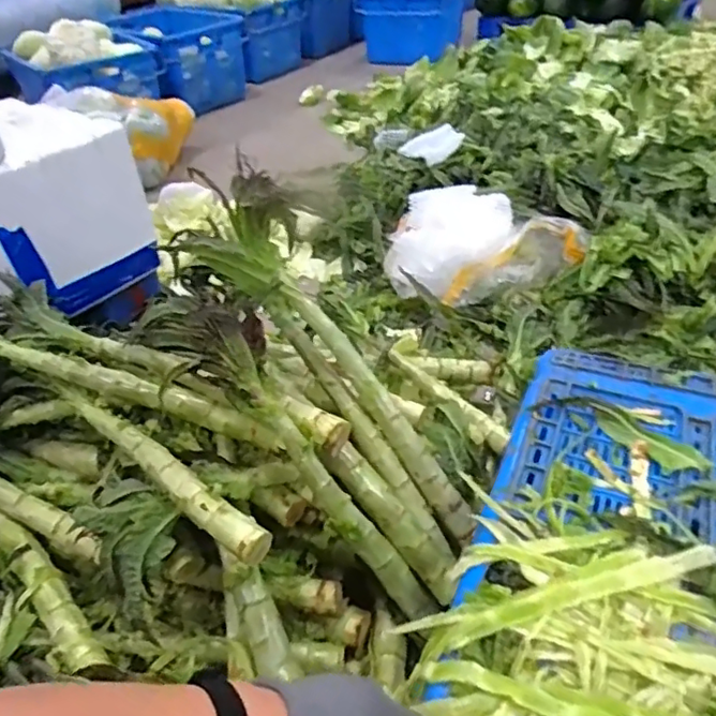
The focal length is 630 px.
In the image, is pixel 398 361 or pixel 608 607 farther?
pixel 398 361

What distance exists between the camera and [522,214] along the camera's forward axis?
1.589 metres

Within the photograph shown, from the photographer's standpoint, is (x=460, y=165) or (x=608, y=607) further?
(x=460, y=165)

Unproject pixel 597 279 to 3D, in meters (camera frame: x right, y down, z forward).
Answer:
(0.541, -0.178, 1.424)

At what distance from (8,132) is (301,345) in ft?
3.156

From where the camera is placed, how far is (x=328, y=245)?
2.010 m

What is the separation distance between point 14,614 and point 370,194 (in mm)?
1441

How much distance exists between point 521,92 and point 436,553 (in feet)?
6.584

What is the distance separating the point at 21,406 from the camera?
106.9 centimetres

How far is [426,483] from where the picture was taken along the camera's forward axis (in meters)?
0.899

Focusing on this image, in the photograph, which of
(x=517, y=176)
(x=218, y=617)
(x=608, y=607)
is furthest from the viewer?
(x=517, y=176)

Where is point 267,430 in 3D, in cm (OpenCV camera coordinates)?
(-12.8, 10.2, 89.2)

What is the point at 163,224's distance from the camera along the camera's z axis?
207.6 centimetres

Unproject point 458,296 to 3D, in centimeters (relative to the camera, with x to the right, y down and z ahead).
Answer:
(24.5, -15.1, 154.3)

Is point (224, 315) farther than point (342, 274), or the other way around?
point (342, 274)

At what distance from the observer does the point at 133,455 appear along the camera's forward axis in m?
0.864

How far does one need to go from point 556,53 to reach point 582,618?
8.498 ft

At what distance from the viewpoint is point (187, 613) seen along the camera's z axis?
0.898m

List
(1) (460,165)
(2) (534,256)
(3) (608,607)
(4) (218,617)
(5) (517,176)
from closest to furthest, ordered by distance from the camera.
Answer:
(3) (608,607) → (4) (218,617) → (2) (534,256) → (5) (517,176) → (1) (460,165)

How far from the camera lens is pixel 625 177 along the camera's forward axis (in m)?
1.568

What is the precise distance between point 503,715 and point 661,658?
14.3 centimetres

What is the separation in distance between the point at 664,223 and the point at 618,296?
22.0cm

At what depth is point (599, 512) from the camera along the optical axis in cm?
64.0
